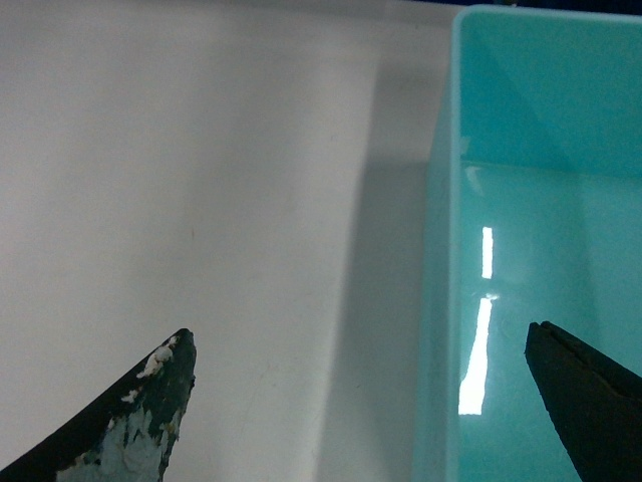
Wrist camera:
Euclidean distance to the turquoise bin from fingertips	7 inches
